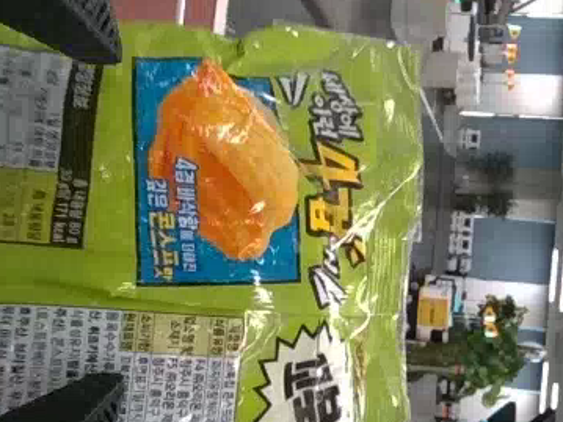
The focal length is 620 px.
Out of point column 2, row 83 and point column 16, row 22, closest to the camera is point column 16, row 22.
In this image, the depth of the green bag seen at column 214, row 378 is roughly 185 mm.
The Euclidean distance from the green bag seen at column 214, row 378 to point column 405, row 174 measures 90 mm.
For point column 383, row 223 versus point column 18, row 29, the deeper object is point column 383, row 223.
